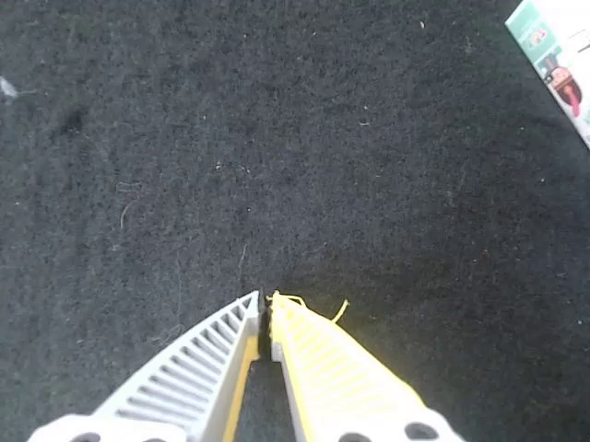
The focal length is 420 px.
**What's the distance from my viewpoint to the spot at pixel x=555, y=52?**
around 13.3 cm

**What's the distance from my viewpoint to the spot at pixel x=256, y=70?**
around 14.4 cm

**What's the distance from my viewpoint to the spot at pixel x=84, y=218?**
around 14.0 cm

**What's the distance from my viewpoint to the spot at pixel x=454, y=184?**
around 13.5 cm

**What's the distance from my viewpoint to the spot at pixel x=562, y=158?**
around 13.7 cm

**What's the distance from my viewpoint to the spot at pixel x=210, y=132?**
around 14.2 cm

